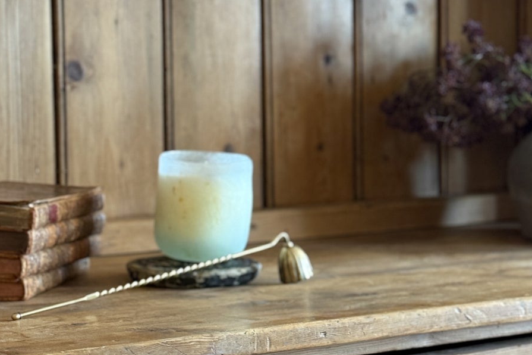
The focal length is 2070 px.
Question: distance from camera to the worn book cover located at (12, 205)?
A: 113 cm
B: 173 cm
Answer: B: 173 cm

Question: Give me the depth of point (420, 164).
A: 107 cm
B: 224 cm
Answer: B: 224 cm

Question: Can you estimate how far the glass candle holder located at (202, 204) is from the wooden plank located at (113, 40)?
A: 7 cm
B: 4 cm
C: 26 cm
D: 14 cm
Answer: C: 26 cm

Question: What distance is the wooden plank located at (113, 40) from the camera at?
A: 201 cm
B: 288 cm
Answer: A: 201 cm

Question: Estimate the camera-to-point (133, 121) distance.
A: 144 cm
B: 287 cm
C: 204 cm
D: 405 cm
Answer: C: 204 cm

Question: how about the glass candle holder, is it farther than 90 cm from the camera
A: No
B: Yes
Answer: B: Yes

